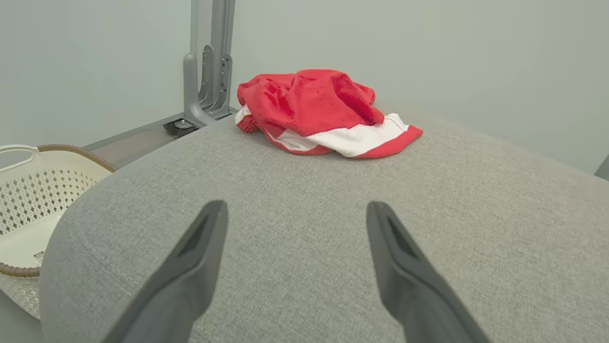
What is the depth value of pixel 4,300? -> From the lens, pixel 4,300 is about 0.485 metres away.
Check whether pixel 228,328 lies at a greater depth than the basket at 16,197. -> No
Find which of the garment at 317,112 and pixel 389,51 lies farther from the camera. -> Of the garment at 317,112 and pixel 389,51, the more remote from the camera is pixel 389,51.
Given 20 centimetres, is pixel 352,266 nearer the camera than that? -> No
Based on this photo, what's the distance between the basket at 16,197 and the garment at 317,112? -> Taking depth into account, the basket at 16,197 and the garment at 317,112 are 0.610 metres apart.
